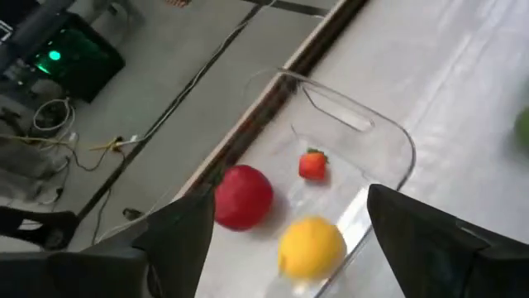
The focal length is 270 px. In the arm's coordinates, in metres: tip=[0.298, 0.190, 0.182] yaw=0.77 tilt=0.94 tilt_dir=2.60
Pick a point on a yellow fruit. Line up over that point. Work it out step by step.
Yellow fruit: at (312, 247)
Going straight down, the gripper lands at: (341, 264)
Offset right in the picture ≈ -0.022 m
Offset up in the picture ≈ 0.013 m
Picture right, in the arm's axes = (cos(yaw), sin(yaw)) = (cos(0.77), sin(0.77)) = (0.718, 0.696)
Picture up, in the arm's axes = (-sin(yaw), cos(yaw)) = (-0.696, 0.718)
Move = offset right · picture right + offset up · picture up = -0.022 · (0.718, 0.696) + 0.013 · (-0.696, 0.718) = (-0.025, -0.006) m
Target = tip + move = (0.298, 0.190) + (-0.025, -0.006) = (0.273, 0.184) m
Length of the move = √((-0.025)² + (-0.006)²) = 0.026 m
Lined up before the move (within 0.02 m)? 0.026 ≥ 0.02, so no
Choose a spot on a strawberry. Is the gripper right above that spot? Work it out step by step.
Strawberry: at (312, 164)
Going straight down, the gripper lands at: (341, 264)
Offset right in the picture ≈ -0.016 m
Offset up in the picture ≈ 0.107 m
Picture right, in the arm's axes = (cos(yaw), sin(yaw)) = (cos(0.77), sin(0.77)) = (0.718, 0.696)
Picture up, in the arm's axes = (-sin(yaw), cos(yaw)) = (-0.696, 0.718)
Move = offset right · picture right + offset up · picture up = -0.016 · (0.718, 0.696) + 0.107 · (-0.696, 0.718) = (-0.086, 0.066) m
Target = tip + move = (0.298, 0.190) + (-0.086, 0.066) = (0.212, 0.256) m
Length of the move = √((-0.086)² + 0.066²) = 0.108 m
Lined up (within 0.02 m)? 0.108 ≥ 0.02, so no
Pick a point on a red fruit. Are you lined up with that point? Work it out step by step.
Red fruit: at (244, 196)
Going straight down, the gripper lands at: (341, 264)
Offset right in the picture ≈ -0.089 m
Offset up in the picture ≈ 0.068 m
Picture right, in the arm's axes = (cos(yaw), sin(yaw)) = (cos(0.77), sin(0.77)) = (0.718, 0.696)
Picture up, in the arm's axes = (-sin(yaw), cos(yaw)) = (-0.696, 0.718)
Move = offset right · picture right + offset up · picture up = -0.089 · (0.718, 0.696) + 0.068 · (-0.696, 0.718) = (-0.111, -0.013) m
Target = tip + move = (0.298, 0.190) + (-0.111, -0.013) = (0.187, 0.177) m
Length of the move = √((-0.111)² + (-0.013)²) = 0.112 m
Lined up (within 0.02 m)? 0.112 ≥ 0.02, so no
